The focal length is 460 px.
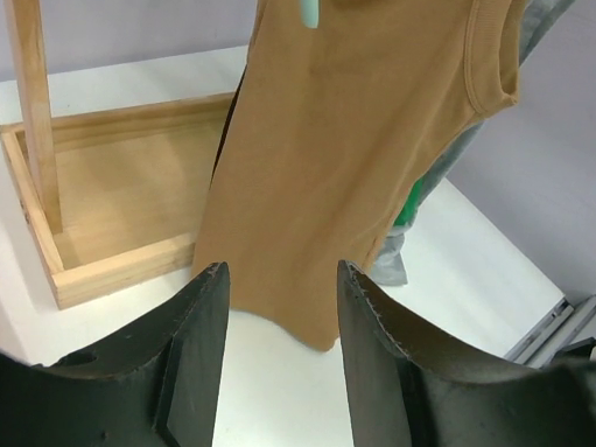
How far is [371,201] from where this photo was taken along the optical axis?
0.385 meters

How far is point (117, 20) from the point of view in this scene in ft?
2.264

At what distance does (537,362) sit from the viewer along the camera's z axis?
638mm

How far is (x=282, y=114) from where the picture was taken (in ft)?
1.281

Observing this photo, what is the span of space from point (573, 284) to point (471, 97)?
585 mm

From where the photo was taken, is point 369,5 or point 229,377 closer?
point 369,5

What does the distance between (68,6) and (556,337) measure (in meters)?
0.853

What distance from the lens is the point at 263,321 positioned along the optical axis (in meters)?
0.542

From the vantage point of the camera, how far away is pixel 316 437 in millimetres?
482

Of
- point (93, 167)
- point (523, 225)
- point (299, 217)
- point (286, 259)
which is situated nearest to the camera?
point (299, 217)

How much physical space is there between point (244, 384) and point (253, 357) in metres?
0.032

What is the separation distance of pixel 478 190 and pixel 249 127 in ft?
1.850

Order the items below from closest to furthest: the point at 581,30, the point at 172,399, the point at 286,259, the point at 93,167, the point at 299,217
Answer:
the point at 172,399 → the point at 299,217 → the point at 286,259 → the point at 93,167 → the point at 581,30

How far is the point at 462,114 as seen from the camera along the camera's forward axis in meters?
0.345

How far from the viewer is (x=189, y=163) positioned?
2.125ft

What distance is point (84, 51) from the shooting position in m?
0.694

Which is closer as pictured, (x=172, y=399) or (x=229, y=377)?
(x=172, y=399)

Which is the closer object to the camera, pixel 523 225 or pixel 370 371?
pixel 370 371

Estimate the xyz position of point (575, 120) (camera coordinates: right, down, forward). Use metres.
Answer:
(0.407, -0.151, 0.677)

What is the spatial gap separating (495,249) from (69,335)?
2.079ft

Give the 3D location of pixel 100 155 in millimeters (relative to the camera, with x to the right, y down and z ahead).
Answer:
(-268, -92, 605)

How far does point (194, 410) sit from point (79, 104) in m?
0.676

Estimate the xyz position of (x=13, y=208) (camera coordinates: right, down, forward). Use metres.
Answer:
(-0.339, -0.018, 0.525)
